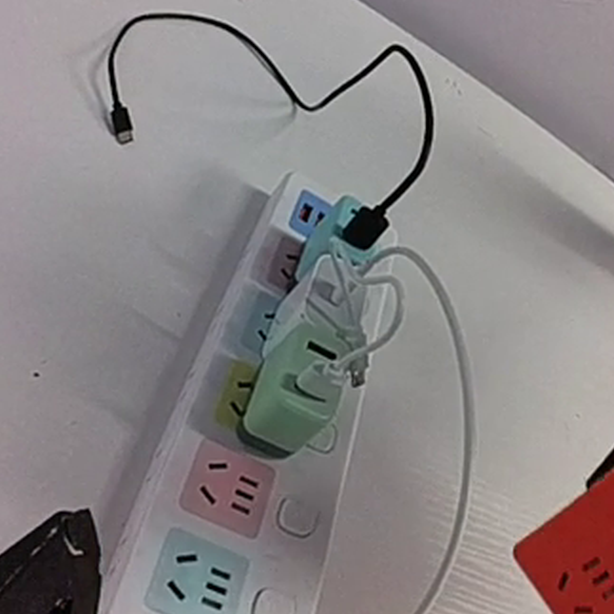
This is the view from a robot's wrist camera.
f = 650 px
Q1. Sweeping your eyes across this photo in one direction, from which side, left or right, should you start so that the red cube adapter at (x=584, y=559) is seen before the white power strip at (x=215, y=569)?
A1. right

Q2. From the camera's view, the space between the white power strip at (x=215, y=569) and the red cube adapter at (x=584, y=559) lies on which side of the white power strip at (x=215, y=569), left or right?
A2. right

